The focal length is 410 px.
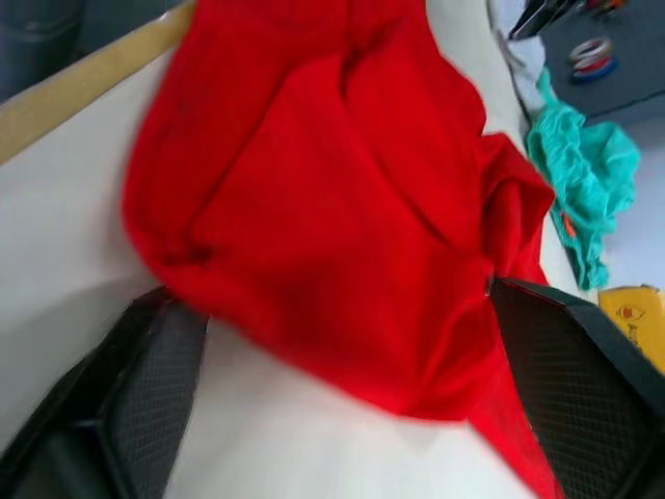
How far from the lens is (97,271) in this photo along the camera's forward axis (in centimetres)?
8.5

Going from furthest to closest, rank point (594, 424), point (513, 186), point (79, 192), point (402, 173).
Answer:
1. point (513, 186)
2. point (402, 173)
3. point (79, 192)
4. point (594, 424)

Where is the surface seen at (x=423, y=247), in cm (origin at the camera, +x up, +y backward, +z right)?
(-0.1, -16.7, 3.7)

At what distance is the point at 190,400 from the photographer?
80 mm

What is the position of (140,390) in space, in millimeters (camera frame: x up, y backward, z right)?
(-22, -63, -30)

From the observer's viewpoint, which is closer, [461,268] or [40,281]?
[40,281]

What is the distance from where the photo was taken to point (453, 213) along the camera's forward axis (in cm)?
19.1

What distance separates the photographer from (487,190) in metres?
0.25

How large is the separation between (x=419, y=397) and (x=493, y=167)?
0.559 feet

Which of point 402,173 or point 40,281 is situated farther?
point 402,173

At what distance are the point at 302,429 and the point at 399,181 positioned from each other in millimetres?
103

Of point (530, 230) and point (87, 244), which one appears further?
point (530, 230)

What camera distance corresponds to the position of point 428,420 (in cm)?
14.9

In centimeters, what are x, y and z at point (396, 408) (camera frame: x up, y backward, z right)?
(-5.6, -14.1, 2.2)

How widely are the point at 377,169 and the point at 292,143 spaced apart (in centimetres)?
4.3

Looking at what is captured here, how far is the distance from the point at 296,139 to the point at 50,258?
0.07m

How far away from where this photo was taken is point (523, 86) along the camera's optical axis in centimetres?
47.2

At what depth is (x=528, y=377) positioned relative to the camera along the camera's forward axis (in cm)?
8.2

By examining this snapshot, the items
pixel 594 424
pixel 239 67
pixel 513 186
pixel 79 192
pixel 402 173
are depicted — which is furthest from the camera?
pixel 513 186

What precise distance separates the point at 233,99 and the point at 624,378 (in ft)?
0.36

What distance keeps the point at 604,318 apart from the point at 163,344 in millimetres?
76

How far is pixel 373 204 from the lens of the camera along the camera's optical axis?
5.69 inches

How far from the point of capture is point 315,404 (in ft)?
0.38
